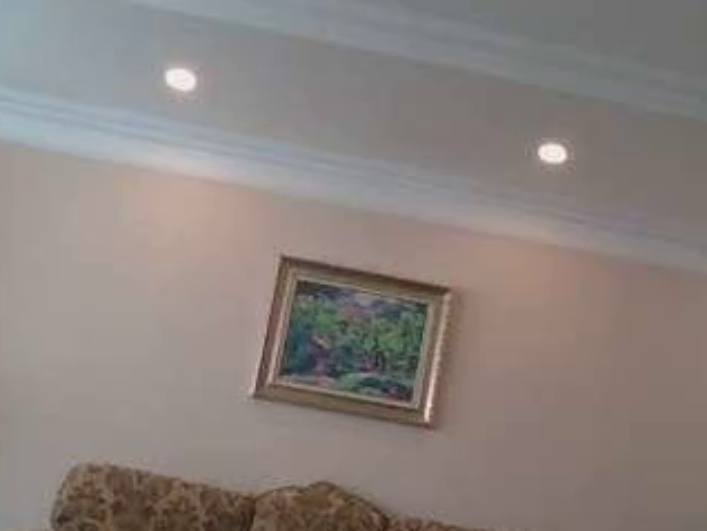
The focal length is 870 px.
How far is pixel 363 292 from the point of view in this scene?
12.315 feet

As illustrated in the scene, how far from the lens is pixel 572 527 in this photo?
350.5cm

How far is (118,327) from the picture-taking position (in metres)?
3.68

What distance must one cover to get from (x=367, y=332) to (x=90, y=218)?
1.27 m

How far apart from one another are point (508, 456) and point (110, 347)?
1.72 meters

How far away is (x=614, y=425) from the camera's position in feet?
11.94

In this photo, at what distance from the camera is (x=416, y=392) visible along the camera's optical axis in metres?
3.64

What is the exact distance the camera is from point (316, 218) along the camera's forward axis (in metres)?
3.86

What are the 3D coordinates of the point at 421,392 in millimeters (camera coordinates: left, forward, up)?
(-288, 3644, -540)

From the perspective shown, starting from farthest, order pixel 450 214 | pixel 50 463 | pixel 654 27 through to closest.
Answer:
pixel 450 214 → pixel 50 463 → pixel 654 27

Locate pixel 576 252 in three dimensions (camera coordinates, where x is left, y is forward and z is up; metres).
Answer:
(-1.001, 3.865, 0.057)

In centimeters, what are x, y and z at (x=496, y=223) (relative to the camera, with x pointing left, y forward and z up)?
(-64.1, 388.9, 18.3)

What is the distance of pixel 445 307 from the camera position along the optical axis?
374.1cm

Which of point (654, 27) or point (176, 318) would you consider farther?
point (176, 318)

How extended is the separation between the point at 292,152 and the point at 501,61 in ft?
3.89

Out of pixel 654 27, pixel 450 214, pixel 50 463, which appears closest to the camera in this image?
pixel 654 27

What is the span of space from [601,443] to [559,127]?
1.35 metres

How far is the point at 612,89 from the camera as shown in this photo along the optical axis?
9.916 ft

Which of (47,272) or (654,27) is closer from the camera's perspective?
(654,27)

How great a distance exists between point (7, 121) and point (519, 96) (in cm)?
219.5

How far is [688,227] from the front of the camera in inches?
152.66

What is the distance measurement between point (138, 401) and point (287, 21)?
162.0cm
